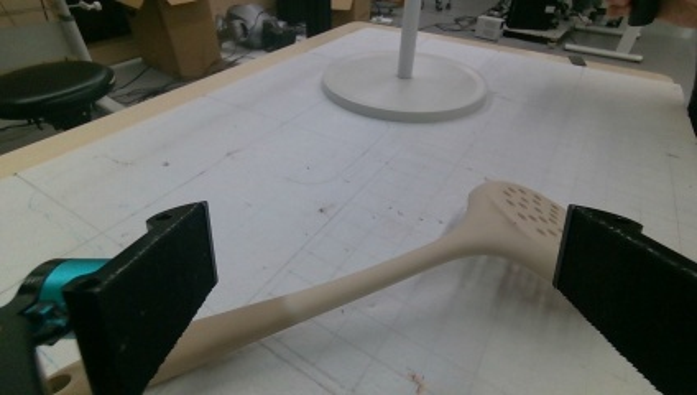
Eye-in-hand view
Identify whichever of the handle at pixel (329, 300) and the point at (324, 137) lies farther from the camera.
the point at (324, 137)
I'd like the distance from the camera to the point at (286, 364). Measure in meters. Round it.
0.18 m
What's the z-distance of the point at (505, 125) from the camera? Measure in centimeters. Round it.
39 cm
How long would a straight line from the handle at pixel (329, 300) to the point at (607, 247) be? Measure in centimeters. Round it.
14 cm
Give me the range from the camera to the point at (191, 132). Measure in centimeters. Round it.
37 cm
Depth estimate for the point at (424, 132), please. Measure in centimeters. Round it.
37 cm
